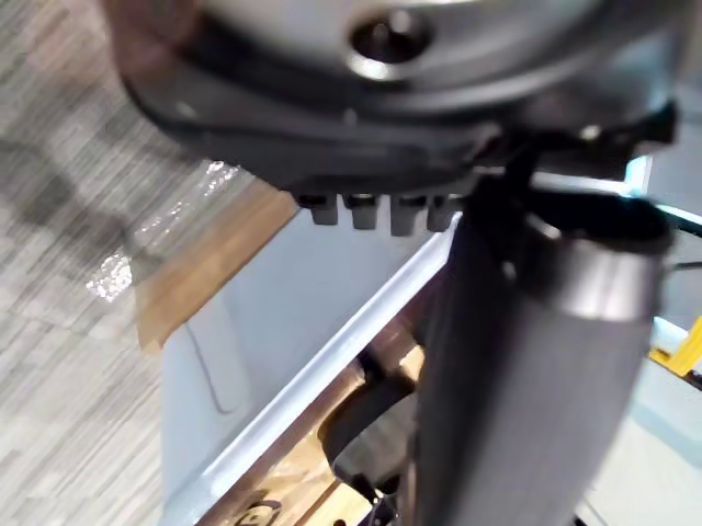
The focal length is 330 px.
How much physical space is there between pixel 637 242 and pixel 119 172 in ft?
2.449

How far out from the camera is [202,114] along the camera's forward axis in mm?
46

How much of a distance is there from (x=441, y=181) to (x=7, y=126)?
2.376ft

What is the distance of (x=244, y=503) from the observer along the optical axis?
0.386m

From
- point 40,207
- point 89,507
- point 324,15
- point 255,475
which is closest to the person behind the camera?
point 324,15

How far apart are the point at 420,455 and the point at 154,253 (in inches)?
30.64

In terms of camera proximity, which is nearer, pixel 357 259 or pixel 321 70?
pixel 321 70

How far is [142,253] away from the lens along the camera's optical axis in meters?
0.678

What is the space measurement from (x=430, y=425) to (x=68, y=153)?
72.8cm

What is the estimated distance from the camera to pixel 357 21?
3.9 cm

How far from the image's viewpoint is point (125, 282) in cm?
68.7

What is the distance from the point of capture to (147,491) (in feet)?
3.409

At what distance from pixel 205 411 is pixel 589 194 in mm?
475

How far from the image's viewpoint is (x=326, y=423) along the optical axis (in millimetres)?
387

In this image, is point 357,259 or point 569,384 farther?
point 357,259

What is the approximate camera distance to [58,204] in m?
0.562

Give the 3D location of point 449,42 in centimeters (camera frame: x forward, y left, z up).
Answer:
(3.9, -1.0, 2.8)

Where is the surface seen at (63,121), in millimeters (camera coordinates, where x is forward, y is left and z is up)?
(514, 477, 251)

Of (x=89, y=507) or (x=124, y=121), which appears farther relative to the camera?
(x=89, y=507)

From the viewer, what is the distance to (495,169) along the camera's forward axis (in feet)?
0.172

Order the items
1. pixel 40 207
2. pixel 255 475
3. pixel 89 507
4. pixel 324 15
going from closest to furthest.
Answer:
1. pixel 324 15
2. pixel 255 475
3. pixel 40 207
4. pixel 89 507

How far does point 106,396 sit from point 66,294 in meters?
0.303

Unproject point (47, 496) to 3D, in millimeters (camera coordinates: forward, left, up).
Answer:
(834, 829, -567)
